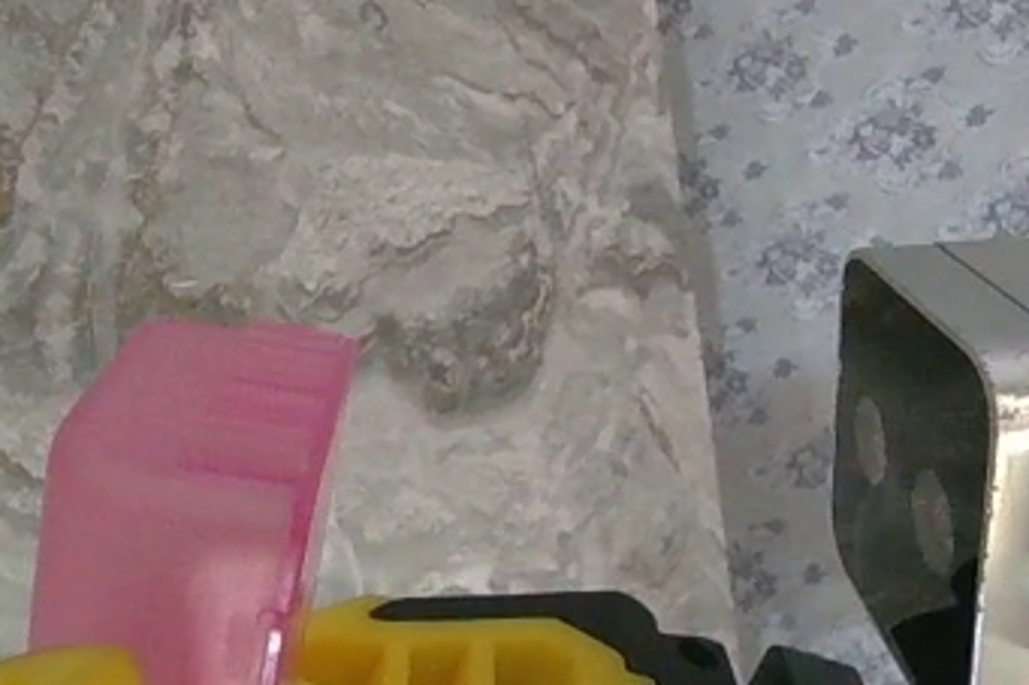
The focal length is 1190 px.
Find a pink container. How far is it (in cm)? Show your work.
Pixel: (185, 487)
Edge pixels: (32, 612), (287, 661)
Size in the image = √((287 - 32)² + (661 - 612)²) = 260 px
Real size ≈ 2.1 cm
Depth = focal length × real size / size in the image = 1190 × 2.1 / 260 = 9.6 cm
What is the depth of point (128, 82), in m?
0.35
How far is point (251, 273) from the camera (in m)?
0.38
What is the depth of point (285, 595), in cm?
9.3
